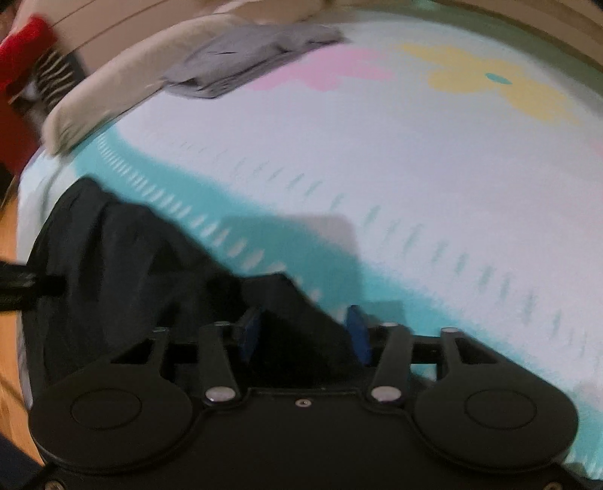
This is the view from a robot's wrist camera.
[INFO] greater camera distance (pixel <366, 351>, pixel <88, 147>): Pixel <88, 147>
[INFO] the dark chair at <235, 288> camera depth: Not visible
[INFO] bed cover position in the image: <414, 169>
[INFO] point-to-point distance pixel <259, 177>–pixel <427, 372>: 0.171 m
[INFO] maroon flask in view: False
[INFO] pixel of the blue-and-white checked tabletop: Not in the image
